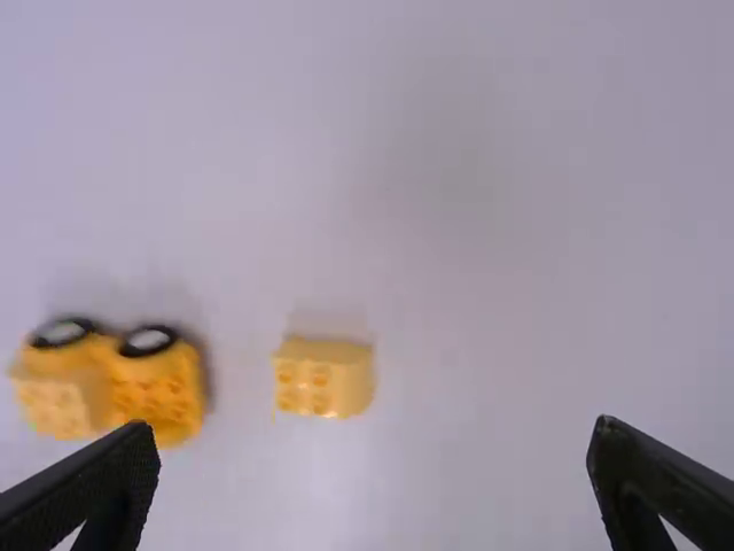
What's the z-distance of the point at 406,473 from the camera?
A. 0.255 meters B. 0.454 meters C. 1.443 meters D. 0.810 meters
A
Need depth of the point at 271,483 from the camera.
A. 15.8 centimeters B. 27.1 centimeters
B
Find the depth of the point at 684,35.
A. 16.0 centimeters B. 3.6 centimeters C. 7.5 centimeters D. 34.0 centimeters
A
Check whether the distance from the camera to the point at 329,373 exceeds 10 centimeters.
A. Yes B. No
A
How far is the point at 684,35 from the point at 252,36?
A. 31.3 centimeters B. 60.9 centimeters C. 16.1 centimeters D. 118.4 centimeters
C
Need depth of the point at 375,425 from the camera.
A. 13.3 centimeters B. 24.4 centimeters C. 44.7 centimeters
B
